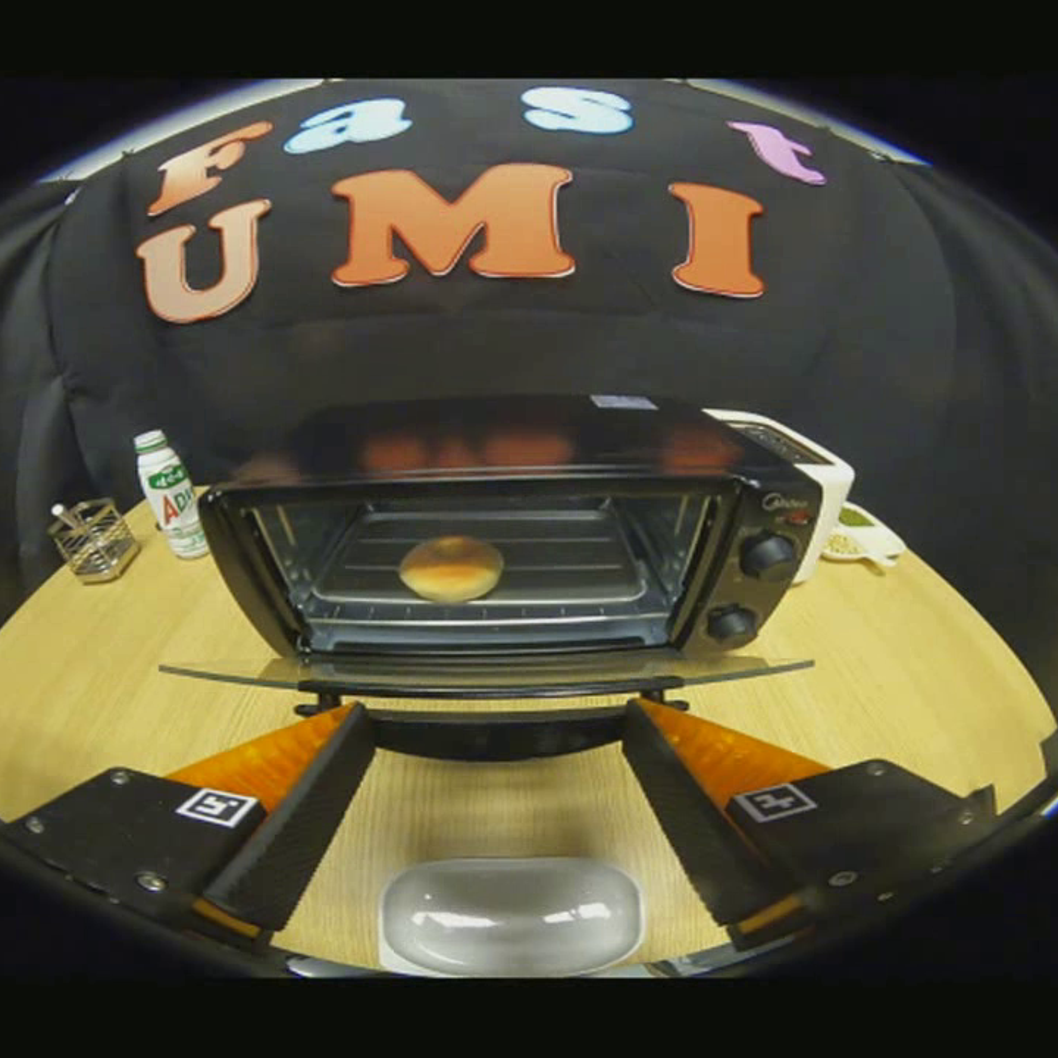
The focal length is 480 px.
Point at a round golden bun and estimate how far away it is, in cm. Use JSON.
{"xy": [457, 563], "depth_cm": 34.9}
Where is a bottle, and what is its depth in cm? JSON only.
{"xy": [163, 472], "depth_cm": 50.6}
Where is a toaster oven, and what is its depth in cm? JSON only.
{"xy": [607, 578], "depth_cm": 37.8}
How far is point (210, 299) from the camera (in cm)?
73.0
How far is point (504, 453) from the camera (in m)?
0.291
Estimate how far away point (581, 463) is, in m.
0.274
